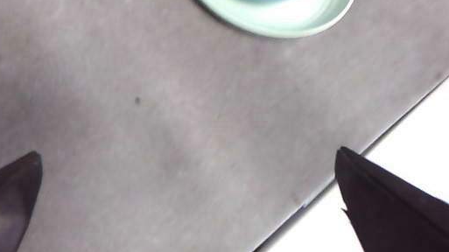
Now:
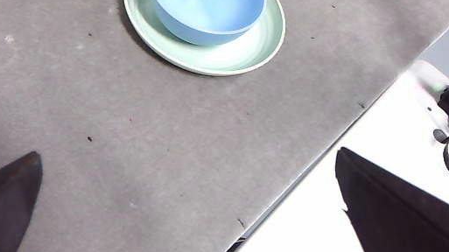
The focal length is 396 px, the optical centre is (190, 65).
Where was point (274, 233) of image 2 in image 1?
[330, 211]
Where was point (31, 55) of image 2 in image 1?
[78, 7]
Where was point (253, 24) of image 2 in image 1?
out of view
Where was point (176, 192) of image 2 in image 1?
[227, 161]
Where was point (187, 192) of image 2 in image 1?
[239, 162]
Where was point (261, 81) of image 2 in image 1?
[324, 44]
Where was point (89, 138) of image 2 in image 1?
[137, 100]
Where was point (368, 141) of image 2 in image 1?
[442, 116]
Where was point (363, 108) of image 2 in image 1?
[439, 79]
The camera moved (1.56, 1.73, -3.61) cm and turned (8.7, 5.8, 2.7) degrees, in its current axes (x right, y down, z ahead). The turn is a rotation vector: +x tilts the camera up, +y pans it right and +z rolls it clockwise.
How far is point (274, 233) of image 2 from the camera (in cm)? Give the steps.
Match in image 1: (330, 211)
Lens distortion: small
Corrected for the turn = (330, 211) rotated by (-8.7, -5.8, -2.7) degrees = (303, 272)
Parallax in y = 272 - 233 = 39 px
Pixels from centre = 272 - 65 = 207 px
Depth = (focal length * move down - pixels from centre * move ahead) / parallax = (396 * 1.73 - 207 * (-3.61)) / 39 = (685.08 - (-747.27)) / 39 = 1432.35 / 39 = 36.7 cm
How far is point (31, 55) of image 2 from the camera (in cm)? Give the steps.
Match in image 1: (78, 7)
Lens distortion: small
Corrected for the turn = (78, 7) rotated by (-8.7, -5.8, -2.7) degrees = (33, 73)
Parallax in y = 73 - 55 = 18 px
Pixels from centre = 73 - 65 = 8 px
Depth = (focal length * move down - pixels from centre * move ahead) / parallax = (396 * 1.73 - 8 * (-3.61)) / 18 = (685.08 - (-28.88)) / 18 = 713.96 / 18 = 39.7 cm
